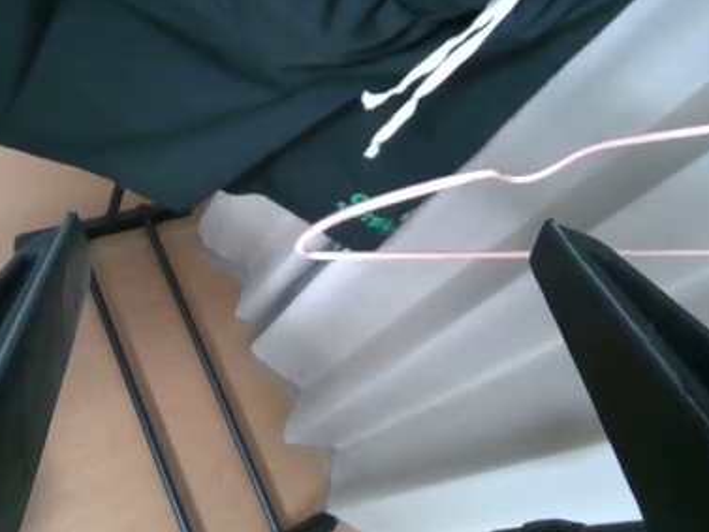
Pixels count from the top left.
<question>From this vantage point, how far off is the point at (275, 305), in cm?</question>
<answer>122.4 cm</answer>
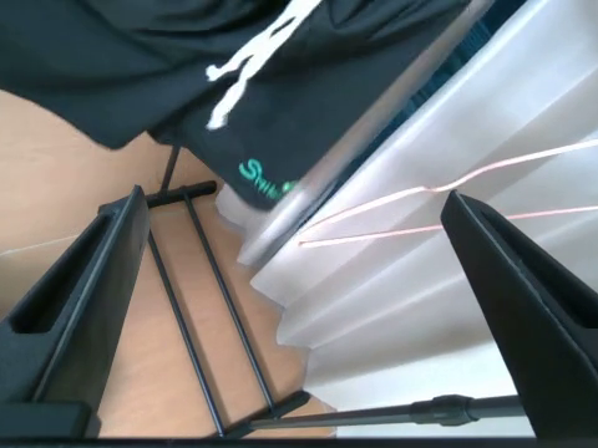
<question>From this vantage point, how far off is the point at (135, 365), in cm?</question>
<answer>105.8 cm</answer>
